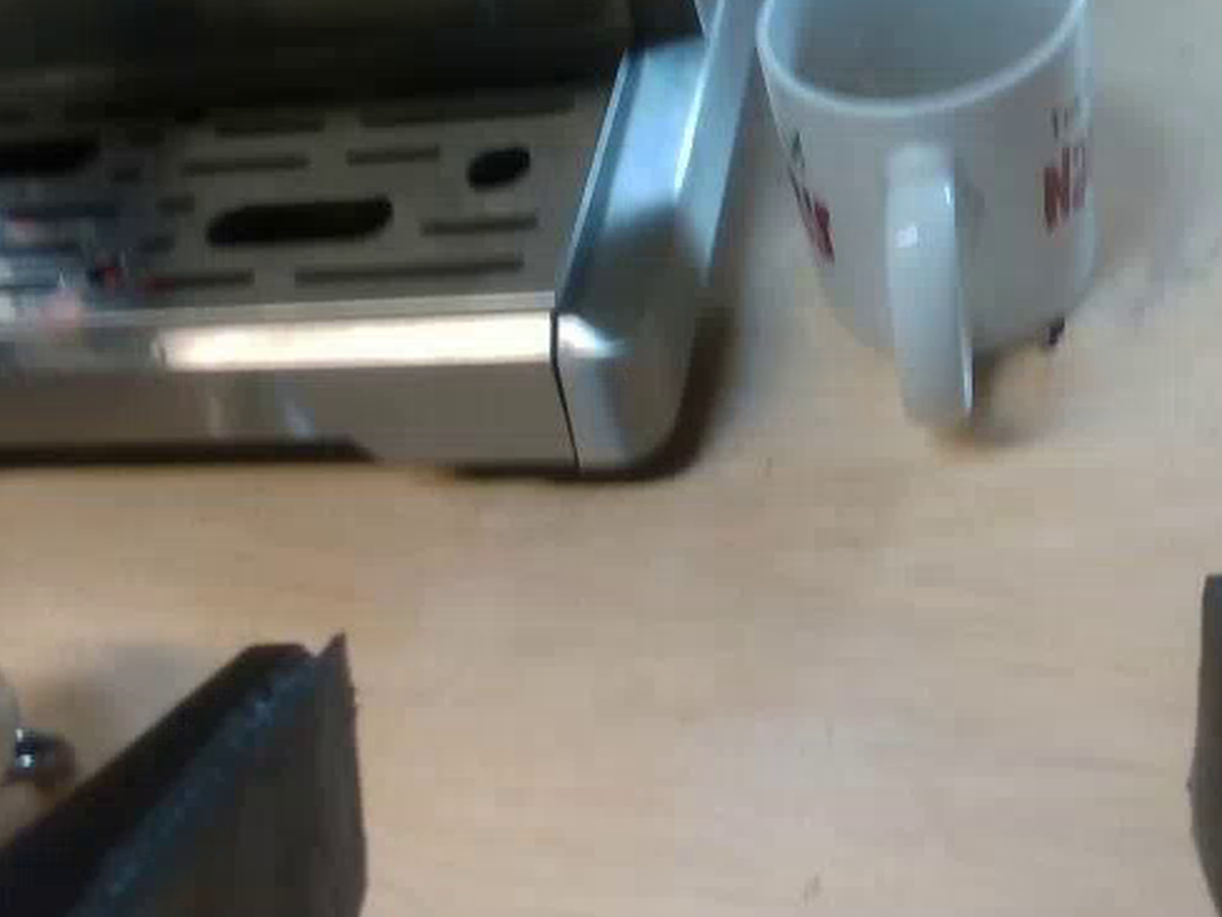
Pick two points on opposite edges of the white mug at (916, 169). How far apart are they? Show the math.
True size ≈ 7.6 cm
Edges: (798, 199), (1089, 128)
Apparent size = √((1089 − 798)² + (199 − 128)²) = 300 px
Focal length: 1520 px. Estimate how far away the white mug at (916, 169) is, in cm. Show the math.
Depth = focal length × true size ÷ apparent size = 1520 × 7.6 ÷ 300 = 38.5 cm
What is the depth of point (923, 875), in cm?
33.4
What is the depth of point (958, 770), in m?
0.347
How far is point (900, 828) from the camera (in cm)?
34.2
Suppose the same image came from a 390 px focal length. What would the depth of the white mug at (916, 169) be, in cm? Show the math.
Depth = focal length × true size ÷ apparent size = 390 × 7.6 ÷ 300 = 9.9 cm
